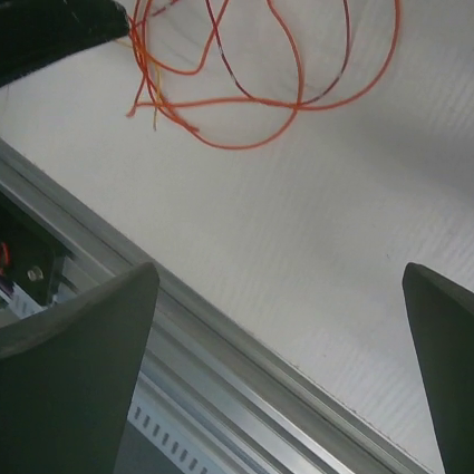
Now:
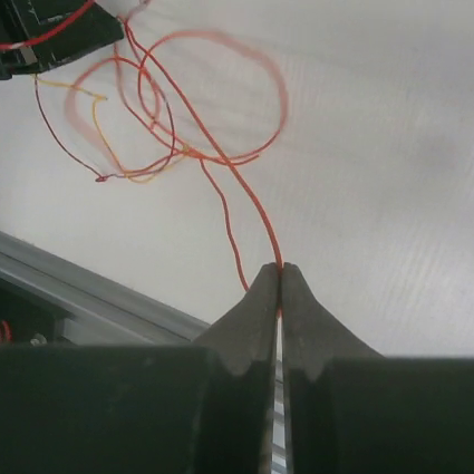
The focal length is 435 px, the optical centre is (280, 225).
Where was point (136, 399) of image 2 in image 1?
on the gripper
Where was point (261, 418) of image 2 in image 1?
on the gripper
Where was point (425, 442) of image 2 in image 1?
on the gripper
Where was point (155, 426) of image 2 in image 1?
on the gripper
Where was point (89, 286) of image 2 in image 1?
[95, 231]
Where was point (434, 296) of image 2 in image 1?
out of view
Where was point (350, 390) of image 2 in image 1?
on the gripper
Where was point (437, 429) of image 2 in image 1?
on the gripper
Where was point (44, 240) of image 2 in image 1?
[54, 169]
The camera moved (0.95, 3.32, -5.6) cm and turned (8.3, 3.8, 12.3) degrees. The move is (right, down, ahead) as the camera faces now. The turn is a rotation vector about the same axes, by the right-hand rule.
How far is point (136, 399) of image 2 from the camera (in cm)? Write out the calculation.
Same point in image 1: it moves with the camera, so can't triangulate
Estimated depth ≈ 3.1 cm
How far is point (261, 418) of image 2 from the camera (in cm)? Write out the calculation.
Same point in image 1: it moves with the camera, so can't triangulate
Estimated depth ≈ 5.3 cm
